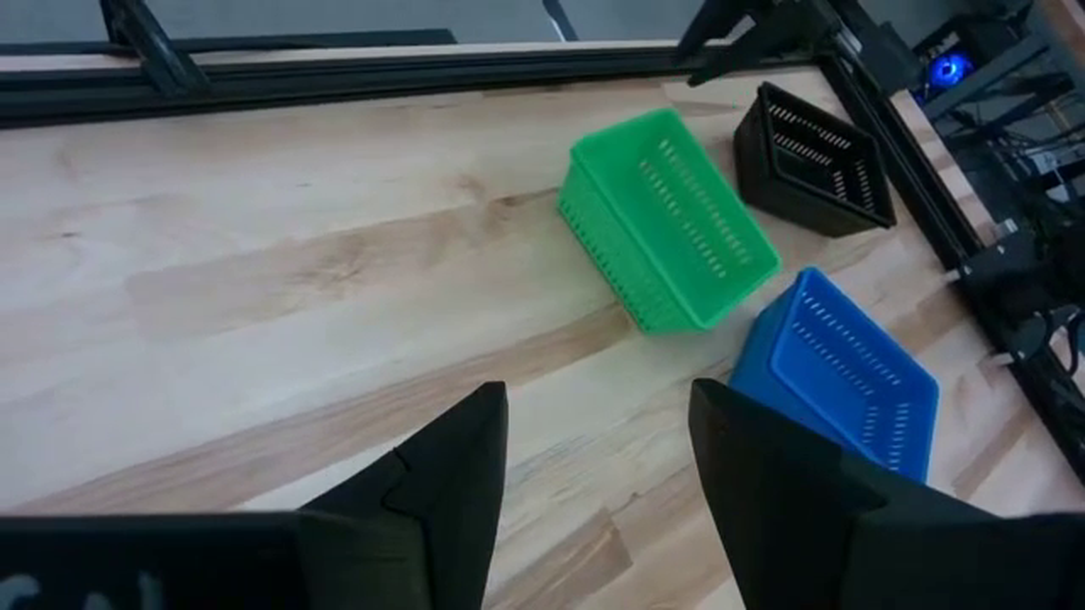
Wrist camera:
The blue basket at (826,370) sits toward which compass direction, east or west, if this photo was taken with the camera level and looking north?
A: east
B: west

A

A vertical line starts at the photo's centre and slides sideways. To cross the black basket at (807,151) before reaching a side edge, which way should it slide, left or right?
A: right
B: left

A

